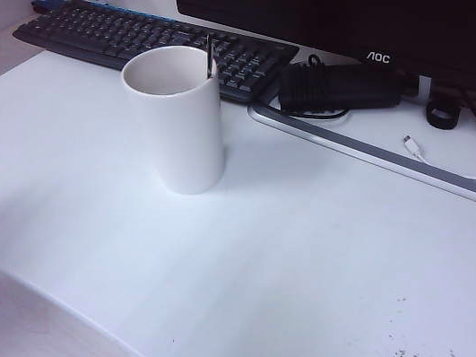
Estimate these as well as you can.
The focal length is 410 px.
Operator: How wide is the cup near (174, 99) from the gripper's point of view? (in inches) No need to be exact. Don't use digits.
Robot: Three inches
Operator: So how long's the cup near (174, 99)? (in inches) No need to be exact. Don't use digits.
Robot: Six inches
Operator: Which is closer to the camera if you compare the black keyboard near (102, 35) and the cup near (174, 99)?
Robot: The cup
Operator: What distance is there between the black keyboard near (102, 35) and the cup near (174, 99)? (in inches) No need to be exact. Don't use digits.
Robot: Fourteen inches
